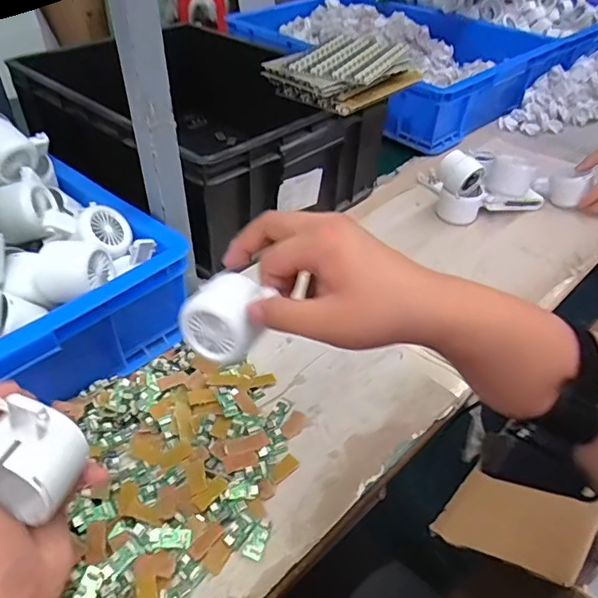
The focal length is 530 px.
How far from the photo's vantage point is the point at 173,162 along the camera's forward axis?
0.524 m

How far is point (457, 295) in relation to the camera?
35.1 centimetres

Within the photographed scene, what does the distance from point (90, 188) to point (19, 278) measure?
0.166m

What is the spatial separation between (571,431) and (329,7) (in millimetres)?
1235

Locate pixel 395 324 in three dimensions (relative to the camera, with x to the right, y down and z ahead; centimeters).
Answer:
(6.2, 1.6, 34.2)

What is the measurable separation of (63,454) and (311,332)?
17.0 centimetres

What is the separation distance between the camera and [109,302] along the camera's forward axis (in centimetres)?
47.5

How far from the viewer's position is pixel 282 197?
0.694 meters

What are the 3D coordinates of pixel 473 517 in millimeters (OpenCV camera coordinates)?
(203, 254, 619)

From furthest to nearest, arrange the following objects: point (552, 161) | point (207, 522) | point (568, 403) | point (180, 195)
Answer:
point (552, 161) → point (180, 195) → point (207, 522) → point (568, 403)

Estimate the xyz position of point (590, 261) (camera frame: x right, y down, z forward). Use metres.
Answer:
(0.397, -0.051, 0.735)

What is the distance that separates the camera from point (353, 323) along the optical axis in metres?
0.345

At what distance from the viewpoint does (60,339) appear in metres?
0.445

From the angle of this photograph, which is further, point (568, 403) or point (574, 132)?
point (574, 132)

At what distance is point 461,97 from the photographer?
0.927 metres

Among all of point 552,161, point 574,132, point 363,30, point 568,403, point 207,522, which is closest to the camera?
point 568,403

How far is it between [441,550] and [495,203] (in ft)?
1.602

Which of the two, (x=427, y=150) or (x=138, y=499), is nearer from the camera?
(x=138, y=499)

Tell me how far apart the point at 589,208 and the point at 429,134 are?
0.288m

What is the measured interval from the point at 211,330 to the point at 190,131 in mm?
752

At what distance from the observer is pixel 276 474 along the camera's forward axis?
0.467 metres

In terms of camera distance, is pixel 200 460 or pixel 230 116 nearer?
pixel 200 460

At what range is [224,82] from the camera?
3.215 ft
